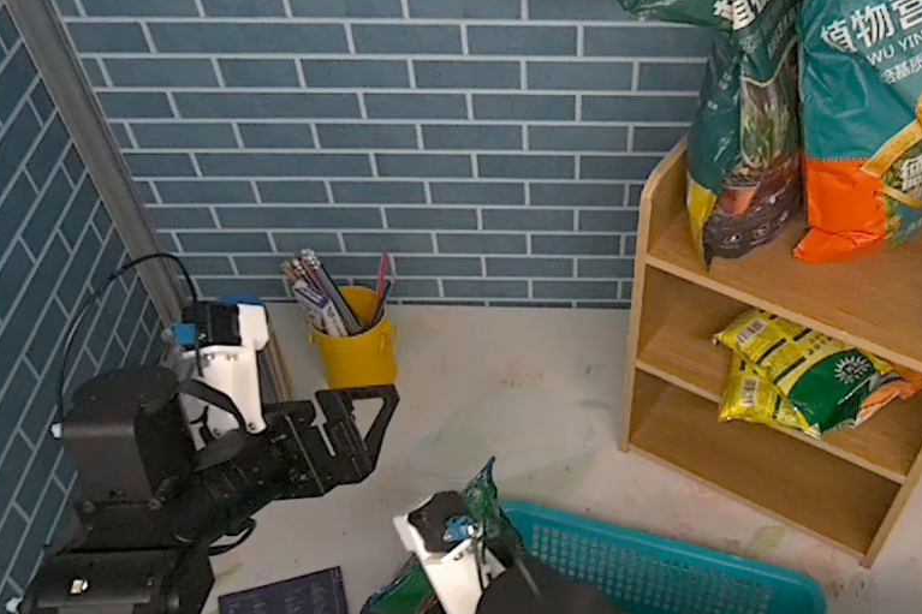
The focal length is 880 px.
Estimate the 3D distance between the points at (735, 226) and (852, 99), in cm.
13.9
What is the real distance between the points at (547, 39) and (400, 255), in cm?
37.1
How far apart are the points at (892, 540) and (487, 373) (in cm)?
53.8
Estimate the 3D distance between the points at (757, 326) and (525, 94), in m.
0.375
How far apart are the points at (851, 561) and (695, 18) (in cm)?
61.3
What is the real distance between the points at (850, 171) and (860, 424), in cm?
25.3
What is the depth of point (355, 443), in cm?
60.6
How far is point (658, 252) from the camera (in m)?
0.844
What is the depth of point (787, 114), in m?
0.738
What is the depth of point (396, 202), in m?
1.119
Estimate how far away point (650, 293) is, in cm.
88.2
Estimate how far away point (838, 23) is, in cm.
72.2
